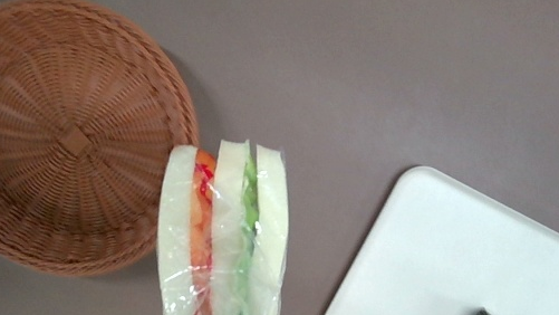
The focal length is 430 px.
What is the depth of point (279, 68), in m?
0.502
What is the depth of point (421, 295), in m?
0.564
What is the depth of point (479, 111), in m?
0.517
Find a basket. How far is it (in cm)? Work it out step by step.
Location: (57, 108)
Endpoints: (3, 255), (104, 8)
Span in pixels = sqrt((104 - 3)^2 + (255 - 8)^2) = 267 px
Actual span ≈ 29.1 cm
Depth = focal length * actual span / span in pixels = 430 * 29.1 / 267 = 46.9 cm
